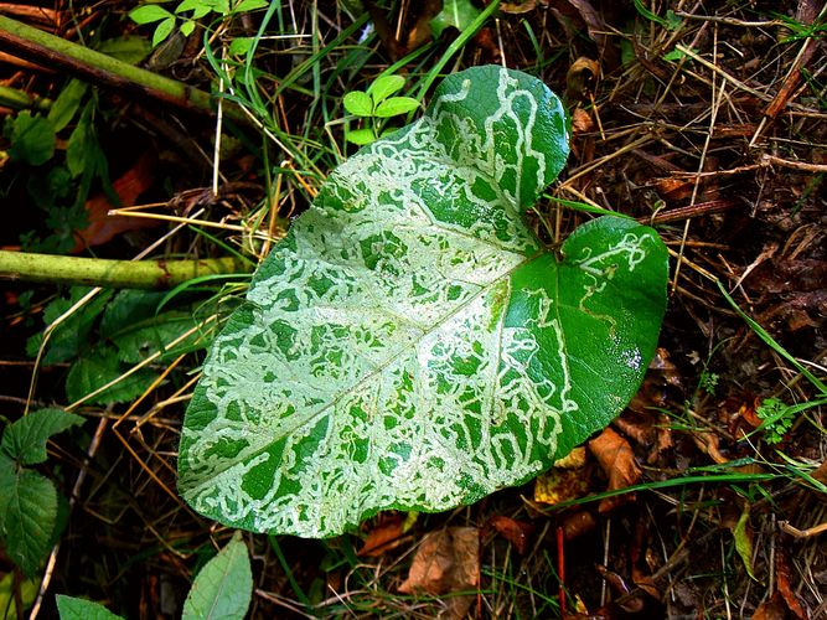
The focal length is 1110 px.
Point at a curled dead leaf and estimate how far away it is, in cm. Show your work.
Position in the image: (615, 465)
Edges: (610, 428), (620, 504)
Apparent size = √((620 - 610)² + (504 - 428)²) = 77 px
Actual size ≈ 2.8 cm
Distance from the camera = focal length × actual size / apparent size = 1110 × 2.8 / 77 = 40.4 cm
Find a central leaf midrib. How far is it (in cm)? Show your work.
Position in the image: (372, 372)
Edges: (196, 491), (543, 251)
Apparent size = √((543 - 196)² + (491 - 251)²) = 422 px
Actual size ≈ 13.9 cm
Distance from the camera = focal length × actual size / apparent size = 1110 × 13.9 / 422 = 36.6 cm
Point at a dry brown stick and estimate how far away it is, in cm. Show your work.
Position in the image: (688, 212)
Edges: (639, 221), (737, 202)
Apparent size = √((737 - 639)² + (221 - 202)²) = 100 px
Actual size ≈ 3.6 cm
Distance from the camera = focal length × actual size / apparent size = 1110 × 3.6 / 100 = 40.0 cm
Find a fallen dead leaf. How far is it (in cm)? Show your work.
Position in the image: (127, 197)
Edges: (76, 252), (153, 159)
Apparent size = √((153 - 76)² + (252 - 159)²) = 121 px
Actual size ≈ 5.5 cm
Distance from the camera = focal length × actual size / apparent size = 1110 × 5.5 / 121 = 50.5 cm
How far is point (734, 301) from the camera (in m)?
0.395
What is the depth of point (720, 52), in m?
0.406
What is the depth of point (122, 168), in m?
0.508
